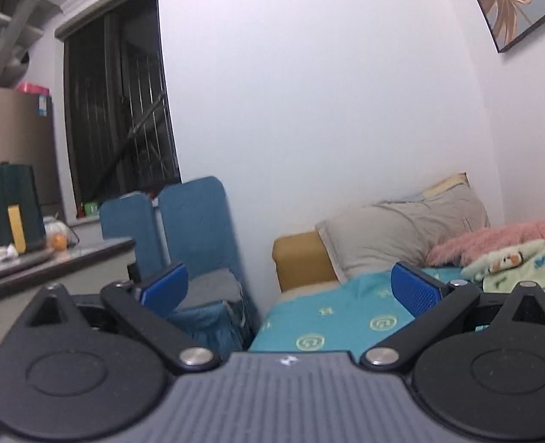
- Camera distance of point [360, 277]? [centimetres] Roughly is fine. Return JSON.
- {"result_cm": 109}
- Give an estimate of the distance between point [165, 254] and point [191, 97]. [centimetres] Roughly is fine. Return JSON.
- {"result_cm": 83}
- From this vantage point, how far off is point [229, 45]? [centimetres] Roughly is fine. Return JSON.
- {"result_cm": 142}
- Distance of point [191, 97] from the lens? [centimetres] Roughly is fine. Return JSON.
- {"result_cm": 151}
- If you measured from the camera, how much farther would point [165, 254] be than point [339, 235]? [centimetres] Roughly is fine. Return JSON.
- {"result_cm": 38}
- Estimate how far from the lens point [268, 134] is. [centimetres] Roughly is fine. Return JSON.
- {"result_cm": 145}
